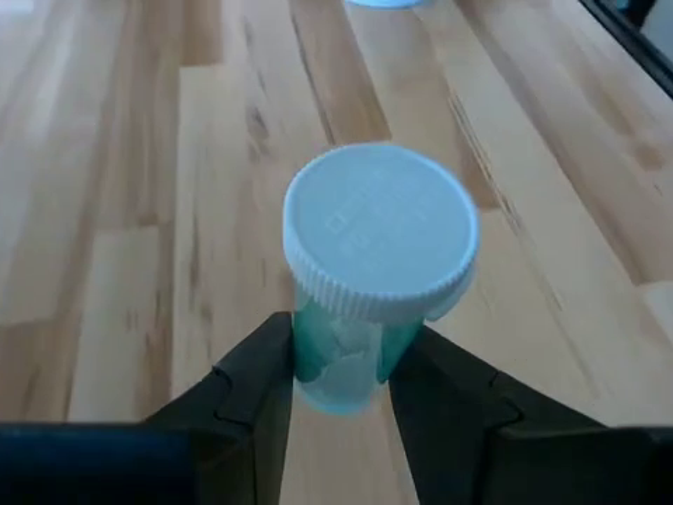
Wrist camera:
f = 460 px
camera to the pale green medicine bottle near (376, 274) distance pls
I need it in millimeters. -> 60
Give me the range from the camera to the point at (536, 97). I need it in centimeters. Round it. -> 31
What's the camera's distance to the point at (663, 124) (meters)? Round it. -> 0.29
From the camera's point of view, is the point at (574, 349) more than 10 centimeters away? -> Yes
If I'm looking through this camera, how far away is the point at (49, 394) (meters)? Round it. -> 0.19
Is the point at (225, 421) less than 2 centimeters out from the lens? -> No
